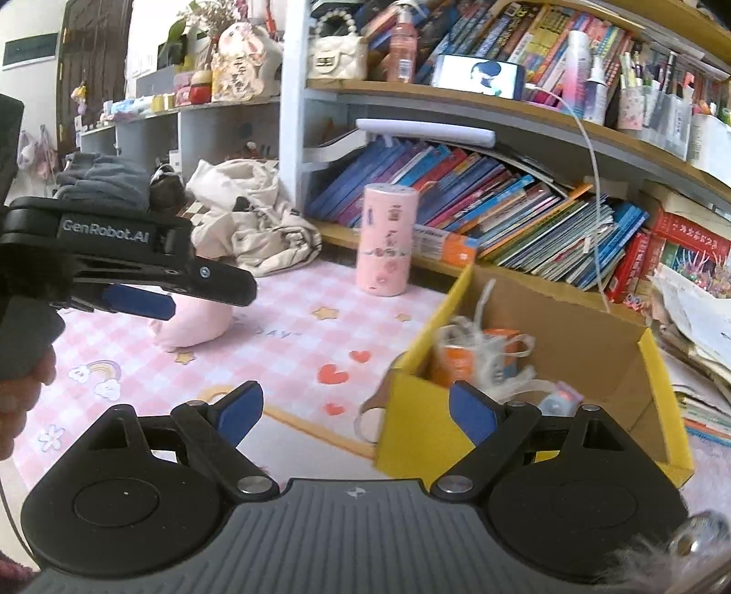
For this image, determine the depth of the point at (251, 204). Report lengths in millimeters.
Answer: 571 mm
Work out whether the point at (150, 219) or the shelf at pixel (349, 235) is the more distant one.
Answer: The shelf at pixel (349, 235)
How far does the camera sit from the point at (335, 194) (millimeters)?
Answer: 671 mm
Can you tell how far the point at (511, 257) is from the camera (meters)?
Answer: 0.565 m
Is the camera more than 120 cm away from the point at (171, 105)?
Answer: No
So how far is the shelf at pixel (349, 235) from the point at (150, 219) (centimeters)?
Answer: 56.1 cm
